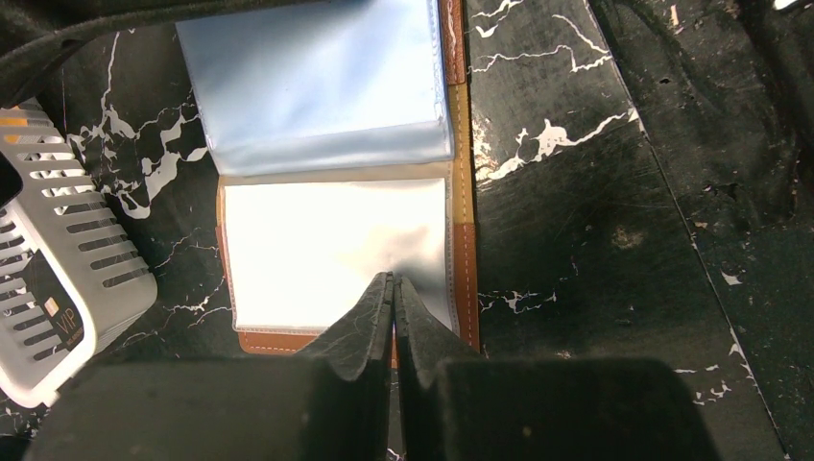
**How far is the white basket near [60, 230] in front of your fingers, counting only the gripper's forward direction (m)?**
0.031 m.

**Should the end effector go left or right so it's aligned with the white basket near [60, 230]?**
Confirmed: left.

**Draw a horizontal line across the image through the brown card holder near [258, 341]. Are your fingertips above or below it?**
In the image, the fingertips are above the brown card holder near [258, 341].

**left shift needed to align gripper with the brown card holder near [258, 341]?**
yes

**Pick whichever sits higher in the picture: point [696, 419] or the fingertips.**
In the picture, the fingertips appear higher than point [696, 419].

